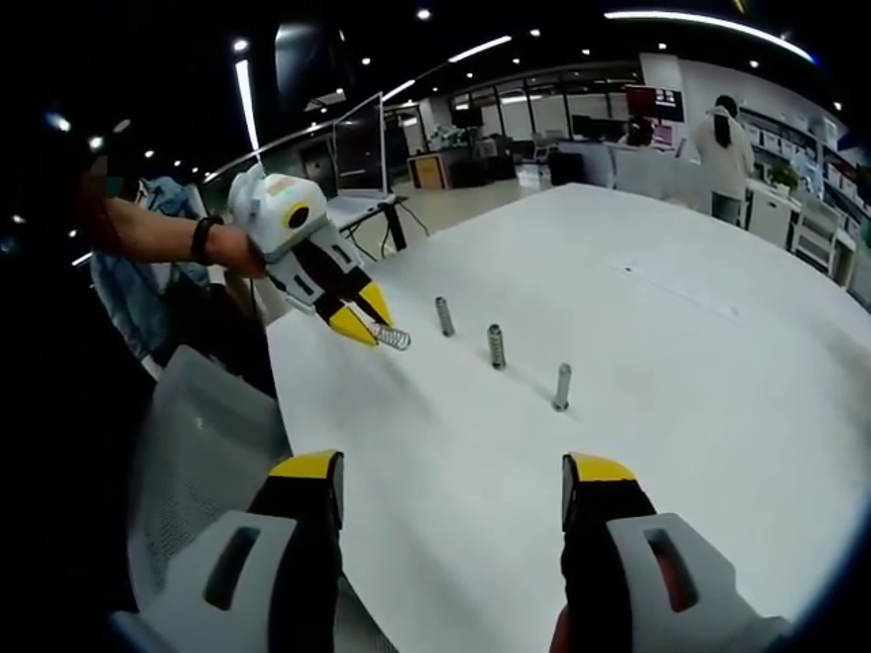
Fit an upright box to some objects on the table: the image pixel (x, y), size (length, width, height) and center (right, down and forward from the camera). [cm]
- metal bolt: [560, 402]; [1.4, 0.7, 5.5]; [11.8, 6.0, 24.7] cm

